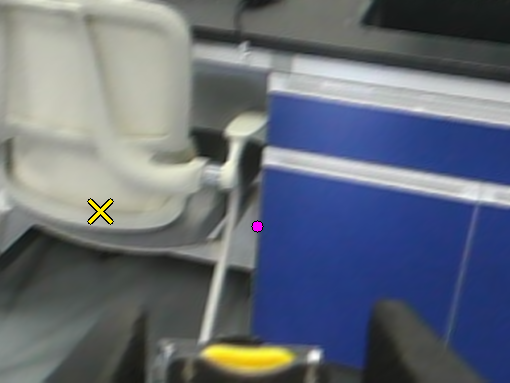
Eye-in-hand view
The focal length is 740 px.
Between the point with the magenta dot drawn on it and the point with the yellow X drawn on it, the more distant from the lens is the point with the magenta dot drawn on it.
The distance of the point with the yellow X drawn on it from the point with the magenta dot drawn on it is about 0.4m.
